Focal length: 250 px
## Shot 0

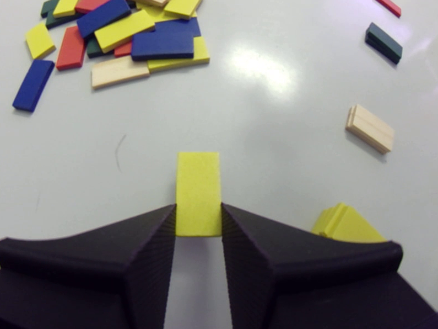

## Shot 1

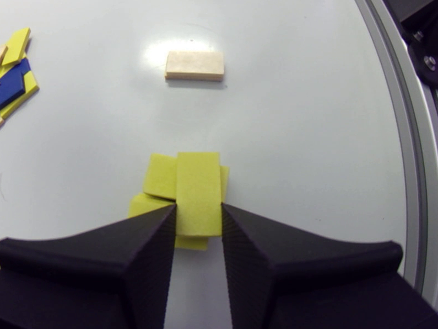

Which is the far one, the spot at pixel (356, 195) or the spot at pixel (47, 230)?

the spot at pixel (356, 195)

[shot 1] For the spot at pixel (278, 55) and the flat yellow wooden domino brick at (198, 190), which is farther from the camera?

the spot at pixel (278, 55)

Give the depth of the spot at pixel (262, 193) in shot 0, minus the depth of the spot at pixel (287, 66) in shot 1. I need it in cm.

-3.3 cm

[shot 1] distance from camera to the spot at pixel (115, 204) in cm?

14.2 cm

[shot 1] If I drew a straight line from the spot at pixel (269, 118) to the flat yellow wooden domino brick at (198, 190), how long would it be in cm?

6.9 cm

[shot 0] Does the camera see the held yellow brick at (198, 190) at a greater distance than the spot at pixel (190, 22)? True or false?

false

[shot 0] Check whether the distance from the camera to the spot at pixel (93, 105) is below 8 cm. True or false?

false

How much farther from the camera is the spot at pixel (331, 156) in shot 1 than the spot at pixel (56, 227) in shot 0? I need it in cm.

3.7 cm

